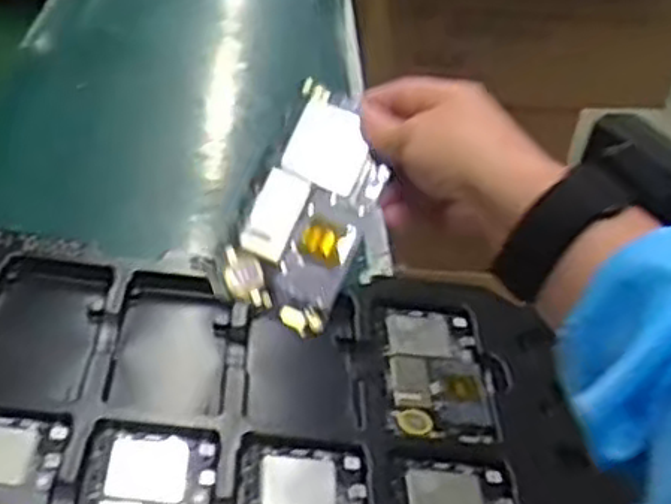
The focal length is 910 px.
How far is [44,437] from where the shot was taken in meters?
0.495

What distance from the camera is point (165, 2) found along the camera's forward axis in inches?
43.62

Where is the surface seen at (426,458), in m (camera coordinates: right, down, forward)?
(0.053, 0.121, 0.535)

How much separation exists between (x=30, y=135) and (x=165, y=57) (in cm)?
22.9

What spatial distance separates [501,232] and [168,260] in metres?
0.306

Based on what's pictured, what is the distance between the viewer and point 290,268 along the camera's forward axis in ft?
1.551

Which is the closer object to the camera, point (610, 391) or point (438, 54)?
point (610, 391)

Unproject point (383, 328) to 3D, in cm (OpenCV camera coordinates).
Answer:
(3.3, 5.3, 63.2)

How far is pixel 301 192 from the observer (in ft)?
1.581

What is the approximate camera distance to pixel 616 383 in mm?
347

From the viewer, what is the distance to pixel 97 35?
99.2cm

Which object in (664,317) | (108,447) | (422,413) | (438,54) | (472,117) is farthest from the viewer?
(438,54)

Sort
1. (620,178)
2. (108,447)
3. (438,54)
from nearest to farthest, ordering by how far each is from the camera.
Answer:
(620,178) → (108,447) → (438,54)

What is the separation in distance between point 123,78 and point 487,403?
0.557 metres

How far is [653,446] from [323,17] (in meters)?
0.906

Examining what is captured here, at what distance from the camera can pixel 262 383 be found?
61.7 cm

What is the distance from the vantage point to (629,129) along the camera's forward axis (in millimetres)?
409

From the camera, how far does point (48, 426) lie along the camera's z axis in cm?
50.0

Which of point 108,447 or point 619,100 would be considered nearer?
point 108,447

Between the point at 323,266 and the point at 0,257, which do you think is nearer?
the point at 323,266

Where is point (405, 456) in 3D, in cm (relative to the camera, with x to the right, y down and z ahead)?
(4.1, 12.0, 53.3)

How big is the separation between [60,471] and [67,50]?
58.3cm
